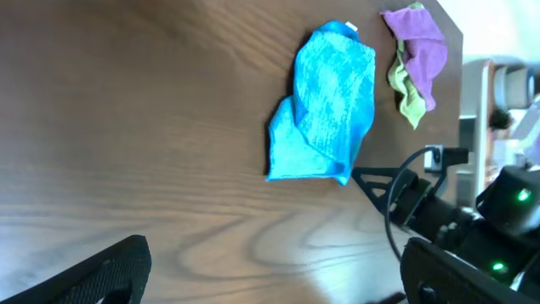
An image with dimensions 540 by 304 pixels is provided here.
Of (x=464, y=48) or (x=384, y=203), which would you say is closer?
(x=384, y=203)

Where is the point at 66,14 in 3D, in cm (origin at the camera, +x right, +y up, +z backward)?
(-15.7, 10.6, -21.4)

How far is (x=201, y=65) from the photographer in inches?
11.36

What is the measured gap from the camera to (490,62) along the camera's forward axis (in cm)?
110.5

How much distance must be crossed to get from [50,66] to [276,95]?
23.1 cm

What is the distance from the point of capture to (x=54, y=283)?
62 millimetres

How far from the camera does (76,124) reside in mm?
220

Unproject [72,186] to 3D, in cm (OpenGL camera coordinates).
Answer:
(-15.7, -2.8, -21.9)

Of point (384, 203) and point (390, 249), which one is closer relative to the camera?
point (384, 203)

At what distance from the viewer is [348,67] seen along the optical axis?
1.348ft

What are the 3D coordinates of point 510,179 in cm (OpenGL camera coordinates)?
(24.7, -2.8, -27.8)

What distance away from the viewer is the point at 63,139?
21.5 cm

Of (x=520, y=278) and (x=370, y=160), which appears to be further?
(x=370, y=160)

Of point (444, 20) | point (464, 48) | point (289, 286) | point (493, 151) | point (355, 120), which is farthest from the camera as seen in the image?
point (493, 151)

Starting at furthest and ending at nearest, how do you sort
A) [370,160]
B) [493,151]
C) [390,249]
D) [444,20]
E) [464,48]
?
1. [493,151]
2. [464,48]
3. [444,20]
4. [390,249]
5. [370,160]

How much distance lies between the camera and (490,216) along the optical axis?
0.954 ft

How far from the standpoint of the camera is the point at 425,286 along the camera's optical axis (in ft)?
0.267

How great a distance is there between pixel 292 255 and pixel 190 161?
0.203 meters

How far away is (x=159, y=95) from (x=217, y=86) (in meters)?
0.064

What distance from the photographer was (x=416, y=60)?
0.534m

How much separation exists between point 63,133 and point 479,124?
4.344 feet

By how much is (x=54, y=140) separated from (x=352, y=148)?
0.372 m

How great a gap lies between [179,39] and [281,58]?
13.9 centimetres
